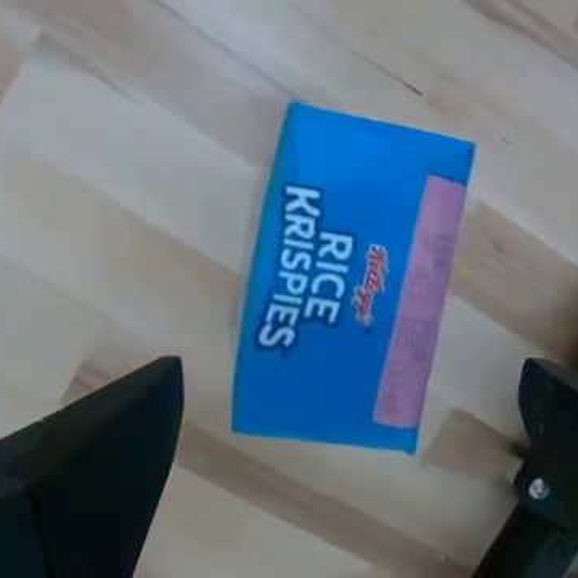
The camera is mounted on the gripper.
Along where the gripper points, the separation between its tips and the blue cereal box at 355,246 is 1 centimeter.
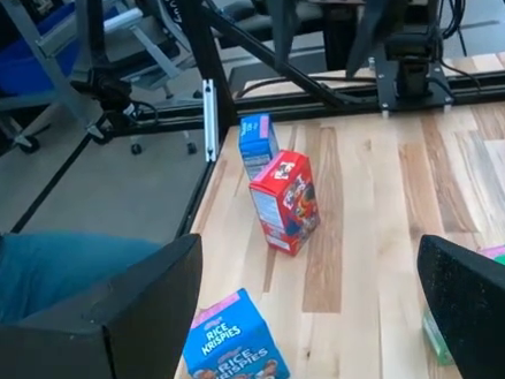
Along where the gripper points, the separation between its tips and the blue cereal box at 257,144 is 40 centimeters.
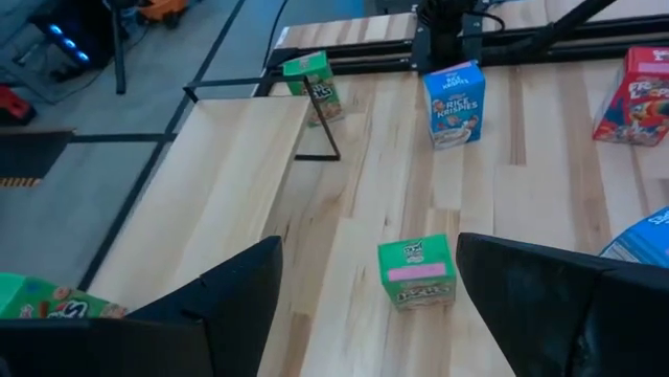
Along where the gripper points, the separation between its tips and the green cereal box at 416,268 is 19 centimeters.
